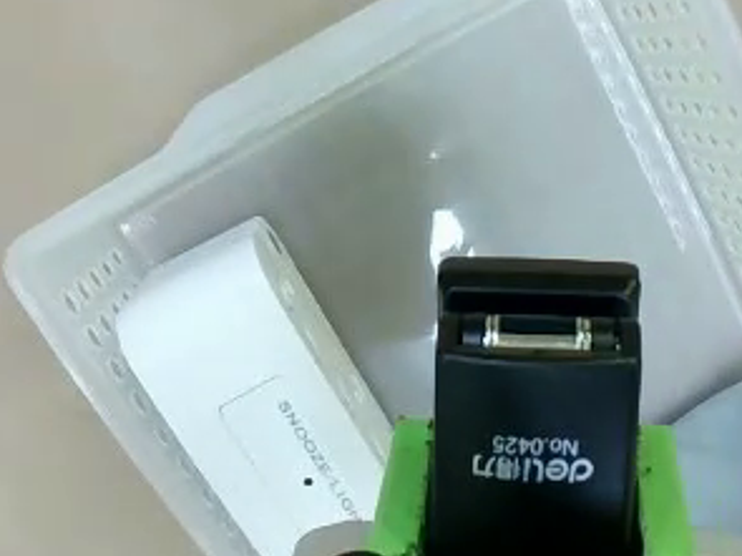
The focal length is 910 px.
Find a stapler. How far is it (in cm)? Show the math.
Pixel: (534, 386)
Edges: (427, 512), (641, 518)
Size in pixels = sqrt((641 - 427)**2 + (518 - 512)**2) = 214 px
True size ~ 2.8 cm
Depth = focal length * true size / size in pixels = 910 * 2.8 / 214 = 11.9 cm
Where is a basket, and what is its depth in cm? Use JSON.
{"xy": [682, 66], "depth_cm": 28.3}
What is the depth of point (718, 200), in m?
0.317
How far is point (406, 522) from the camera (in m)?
0.118
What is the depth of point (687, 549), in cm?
11.1
